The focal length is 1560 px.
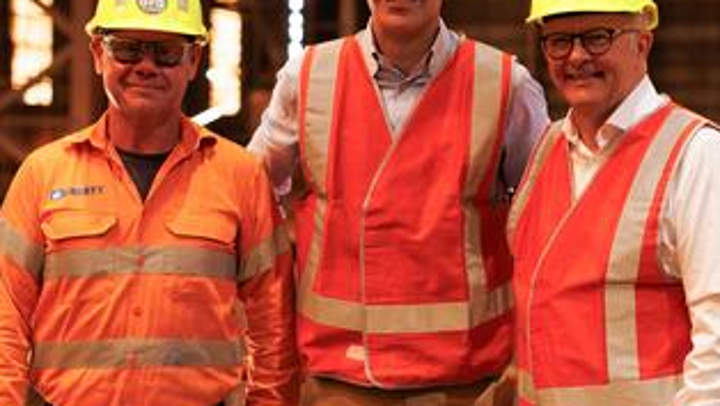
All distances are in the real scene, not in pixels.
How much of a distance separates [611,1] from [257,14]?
24.9 metres

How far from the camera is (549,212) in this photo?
355cm

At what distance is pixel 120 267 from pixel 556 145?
114cm

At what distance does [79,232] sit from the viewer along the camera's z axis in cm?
397

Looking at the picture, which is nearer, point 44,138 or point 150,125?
point 150,125

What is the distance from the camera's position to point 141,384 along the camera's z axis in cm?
389

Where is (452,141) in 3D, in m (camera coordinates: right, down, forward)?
(0.24, -0.16, 3.96)

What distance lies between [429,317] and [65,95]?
1893cm

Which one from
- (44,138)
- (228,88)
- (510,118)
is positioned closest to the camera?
(510,118)

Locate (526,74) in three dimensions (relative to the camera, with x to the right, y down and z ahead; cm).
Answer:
(43, -34, 407)

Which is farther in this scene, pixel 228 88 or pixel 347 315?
pixel 228 88

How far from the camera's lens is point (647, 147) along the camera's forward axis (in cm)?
343

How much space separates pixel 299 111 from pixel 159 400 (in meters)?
0.82

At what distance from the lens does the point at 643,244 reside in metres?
3.36

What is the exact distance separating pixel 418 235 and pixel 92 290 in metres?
0.83

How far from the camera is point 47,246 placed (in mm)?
4024

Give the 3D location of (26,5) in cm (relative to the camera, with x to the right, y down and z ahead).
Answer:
(-442, -262, 2129)

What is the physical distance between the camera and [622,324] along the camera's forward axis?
339 centimetres

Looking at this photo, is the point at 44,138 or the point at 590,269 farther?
the point at 44,138

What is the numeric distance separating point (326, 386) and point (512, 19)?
26818mm

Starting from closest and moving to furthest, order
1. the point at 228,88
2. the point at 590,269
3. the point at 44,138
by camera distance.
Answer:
the point at 590,269 → the point at 44,138 → the point at 228,88

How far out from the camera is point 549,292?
349cm

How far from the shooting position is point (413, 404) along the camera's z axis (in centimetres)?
393
